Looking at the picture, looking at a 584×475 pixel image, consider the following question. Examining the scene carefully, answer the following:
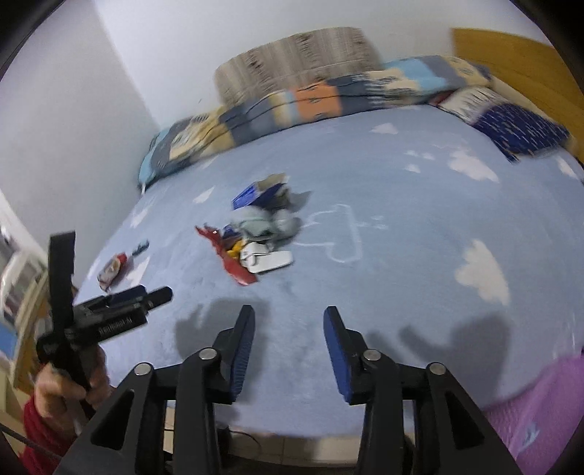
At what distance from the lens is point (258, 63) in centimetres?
77.0

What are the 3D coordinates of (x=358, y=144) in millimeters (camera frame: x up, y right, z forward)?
(291, 191, 537)

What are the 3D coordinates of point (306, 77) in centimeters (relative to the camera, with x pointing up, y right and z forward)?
(79.8, 8.1, 79.5)

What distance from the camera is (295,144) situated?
0.67m

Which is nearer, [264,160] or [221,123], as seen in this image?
[264,160]

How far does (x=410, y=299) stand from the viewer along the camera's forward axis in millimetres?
235

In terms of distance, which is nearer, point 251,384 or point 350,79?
point 251,384

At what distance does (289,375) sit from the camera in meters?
0.23

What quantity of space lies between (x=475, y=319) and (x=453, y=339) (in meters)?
0.04

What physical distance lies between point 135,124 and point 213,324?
1333 millimetres

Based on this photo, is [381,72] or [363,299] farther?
[381,72]

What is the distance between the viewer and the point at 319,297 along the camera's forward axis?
0.28 m

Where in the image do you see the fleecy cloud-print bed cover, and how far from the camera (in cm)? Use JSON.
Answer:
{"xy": [401, 238], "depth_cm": 29.6}

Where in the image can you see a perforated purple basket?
(540, 413)

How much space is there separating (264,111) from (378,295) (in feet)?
2.69

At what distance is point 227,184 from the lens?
2.028 ft

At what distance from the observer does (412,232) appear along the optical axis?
29.5 centimetres

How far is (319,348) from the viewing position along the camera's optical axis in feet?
0.79

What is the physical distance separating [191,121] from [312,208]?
3.525 feet
